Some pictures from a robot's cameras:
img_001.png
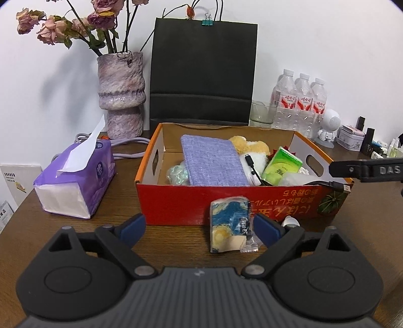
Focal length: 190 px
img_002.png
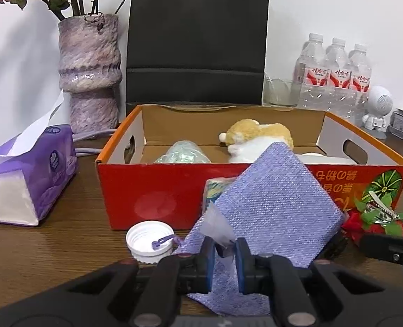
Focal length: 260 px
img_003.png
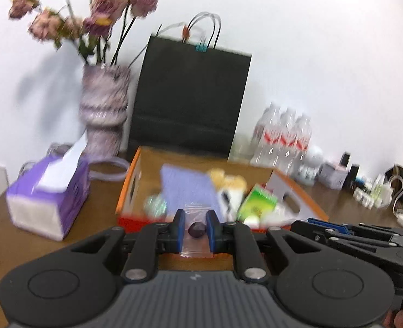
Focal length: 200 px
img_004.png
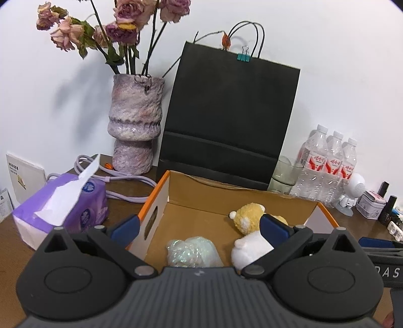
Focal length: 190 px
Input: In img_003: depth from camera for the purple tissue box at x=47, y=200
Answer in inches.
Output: 7.9
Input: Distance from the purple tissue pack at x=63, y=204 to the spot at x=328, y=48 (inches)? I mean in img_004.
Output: 26.9
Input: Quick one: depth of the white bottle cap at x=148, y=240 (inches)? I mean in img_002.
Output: 8.3
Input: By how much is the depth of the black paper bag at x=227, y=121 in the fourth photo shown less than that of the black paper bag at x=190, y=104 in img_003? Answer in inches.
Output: 3.6
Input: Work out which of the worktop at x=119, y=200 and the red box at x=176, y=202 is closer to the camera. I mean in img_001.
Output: red box
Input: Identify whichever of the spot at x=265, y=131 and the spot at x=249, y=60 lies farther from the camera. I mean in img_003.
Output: spot at x=265, y=131
